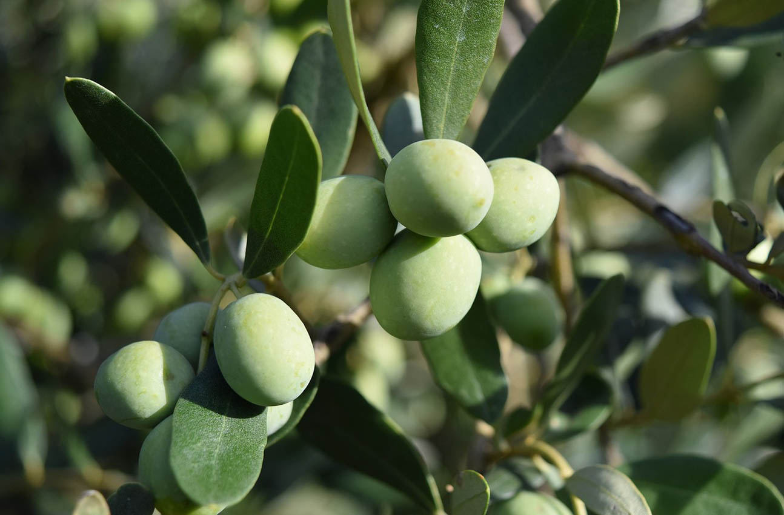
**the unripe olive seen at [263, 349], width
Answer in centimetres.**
1.8

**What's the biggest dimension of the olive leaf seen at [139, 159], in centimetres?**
4.8

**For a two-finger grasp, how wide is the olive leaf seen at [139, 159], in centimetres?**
1.1

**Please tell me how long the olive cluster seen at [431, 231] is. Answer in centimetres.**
4.9

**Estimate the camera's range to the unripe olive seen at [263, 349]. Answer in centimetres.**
19.3

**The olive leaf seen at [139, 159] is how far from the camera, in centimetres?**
21.9

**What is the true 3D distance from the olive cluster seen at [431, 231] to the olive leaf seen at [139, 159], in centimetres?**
6.7

